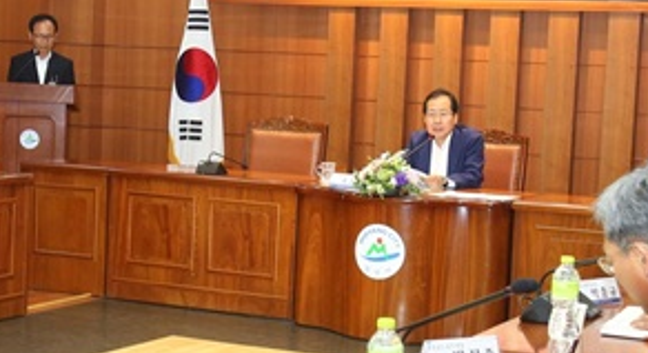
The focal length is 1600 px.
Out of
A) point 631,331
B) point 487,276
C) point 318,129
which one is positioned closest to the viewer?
point 631,331

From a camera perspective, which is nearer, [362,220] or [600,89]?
[362,220]

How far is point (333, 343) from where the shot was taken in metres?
8.16

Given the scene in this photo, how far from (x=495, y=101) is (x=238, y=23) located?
6.86 ft

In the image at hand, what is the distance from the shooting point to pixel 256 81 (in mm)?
11722

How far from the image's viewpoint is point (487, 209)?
7890 millimetres

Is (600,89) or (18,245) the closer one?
(18,245)

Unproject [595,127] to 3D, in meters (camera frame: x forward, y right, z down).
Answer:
(10.64, 1.80, -0.32)

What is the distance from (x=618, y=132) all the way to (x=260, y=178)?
9.18ft

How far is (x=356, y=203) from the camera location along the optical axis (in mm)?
8091

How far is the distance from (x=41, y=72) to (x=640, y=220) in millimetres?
8637

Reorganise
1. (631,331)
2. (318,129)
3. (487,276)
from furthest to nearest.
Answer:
(318,129)
(487,276)
(631,331)

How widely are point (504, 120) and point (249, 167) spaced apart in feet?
7.02

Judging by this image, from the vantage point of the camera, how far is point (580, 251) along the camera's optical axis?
7.98m

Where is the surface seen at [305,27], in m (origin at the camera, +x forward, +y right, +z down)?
(11.53, -0.14, -1.07)

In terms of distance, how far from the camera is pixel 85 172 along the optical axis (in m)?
9.15

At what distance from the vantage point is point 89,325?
27.6 ft

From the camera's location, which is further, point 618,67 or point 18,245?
point 618,67

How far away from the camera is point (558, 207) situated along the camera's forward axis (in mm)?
7971

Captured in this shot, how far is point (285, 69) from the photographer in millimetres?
11627

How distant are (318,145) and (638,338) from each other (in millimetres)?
5045

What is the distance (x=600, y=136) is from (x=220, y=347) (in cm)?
373

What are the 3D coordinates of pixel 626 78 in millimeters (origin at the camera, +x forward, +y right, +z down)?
(10364, 1948, -627)
